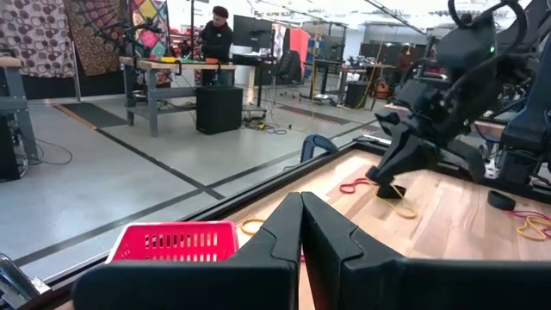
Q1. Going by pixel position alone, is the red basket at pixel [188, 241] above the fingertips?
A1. No.

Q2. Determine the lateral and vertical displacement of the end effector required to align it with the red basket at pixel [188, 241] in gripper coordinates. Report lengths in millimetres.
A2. Left by 104 millimetres / down by 127 millimetres.

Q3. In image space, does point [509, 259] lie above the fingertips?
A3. No.

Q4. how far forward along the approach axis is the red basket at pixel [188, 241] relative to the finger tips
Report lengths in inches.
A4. 5.8 inches.

